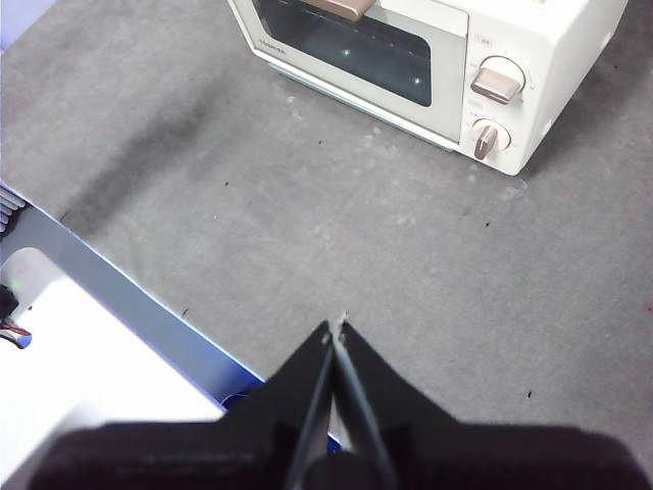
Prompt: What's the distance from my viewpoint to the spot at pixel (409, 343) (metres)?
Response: Approximately 0.439m.

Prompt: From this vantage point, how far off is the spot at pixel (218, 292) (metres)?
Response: Approximately 0.498m.

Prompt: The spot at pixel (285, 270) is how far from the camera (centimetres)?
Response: Approximately 49.4cm.

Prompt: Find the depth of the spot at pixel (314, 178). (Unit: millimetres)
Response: Approximately 532mm.

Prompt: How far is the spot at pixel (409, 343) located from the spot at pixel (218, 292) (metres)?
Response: Approximately 0.210m.

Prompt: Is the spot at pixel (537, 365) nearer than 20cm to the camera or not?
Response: Nope.

